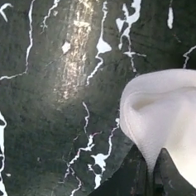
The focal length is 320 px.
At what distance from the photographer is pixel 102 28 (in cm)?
17.7

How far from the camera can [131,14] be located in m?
0.171

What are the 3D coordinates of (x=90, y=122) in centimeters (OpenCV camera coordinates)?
(-0.4, 1.5, 19.6)

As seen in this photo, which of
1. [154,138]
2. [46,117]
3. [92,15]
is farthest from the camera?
[46,117]

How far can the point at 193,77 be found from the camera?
16.8cm

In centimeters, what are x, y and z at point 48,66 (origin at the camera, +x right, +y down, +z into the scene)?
(-2.7, -1.8, 19.2)

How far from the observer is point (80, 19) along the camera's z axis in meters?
0.179

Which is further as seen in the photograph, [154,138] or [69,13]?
[69,13]

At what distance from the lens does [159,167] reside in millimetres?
113

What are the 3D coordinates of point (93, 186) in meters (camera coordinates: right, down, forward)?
(-0.003, 0.057, 0.210)

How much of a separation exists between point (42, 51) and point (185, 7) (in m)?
0.083

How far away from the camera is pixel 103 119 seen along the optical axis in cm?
19.3

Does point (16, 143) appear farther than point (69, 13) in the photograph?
Yes

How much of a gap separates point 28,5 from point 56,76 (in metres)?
0.040

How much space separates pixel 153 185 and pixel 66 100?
4.23 inches

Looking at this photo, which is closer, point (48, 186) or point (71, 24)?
point (71, 24)

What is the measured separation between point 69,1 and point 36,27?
0.024m

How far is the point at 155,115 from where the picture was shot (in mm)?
161

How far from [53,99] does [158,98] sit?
0.064 m

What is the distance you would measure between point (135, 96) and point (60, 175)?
0.081 metres

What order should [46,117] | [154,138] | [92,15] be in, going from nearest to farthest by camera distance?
[154,138] → [92,15] → [46,117]

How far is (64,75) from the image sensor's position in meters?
0.191

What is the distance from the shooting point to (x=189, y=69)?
171 millimetres
